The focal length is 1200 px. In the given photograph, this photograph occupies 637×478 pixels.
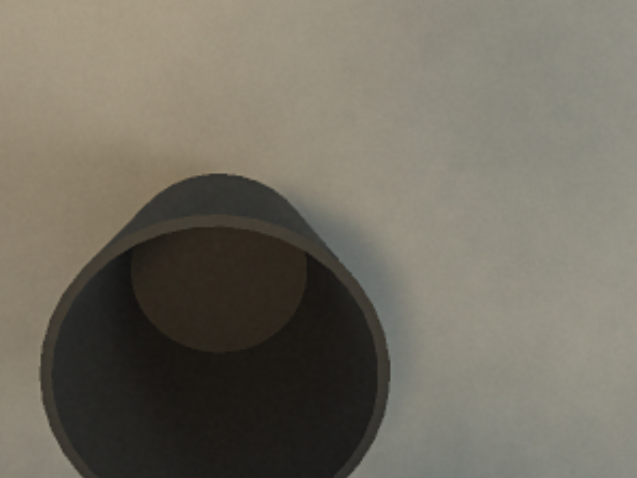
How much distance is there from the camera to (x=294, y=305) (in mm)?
380

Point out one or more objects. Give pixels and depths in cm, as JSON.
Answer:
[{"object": "cup", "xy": [215, 361], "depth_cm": 37.9}]

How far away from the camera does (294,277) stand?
0.377m

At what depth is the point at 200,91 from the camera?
1.182 feet

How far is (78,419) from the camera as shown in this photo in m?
0.309

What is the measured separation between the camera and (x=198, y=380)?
0.368 m
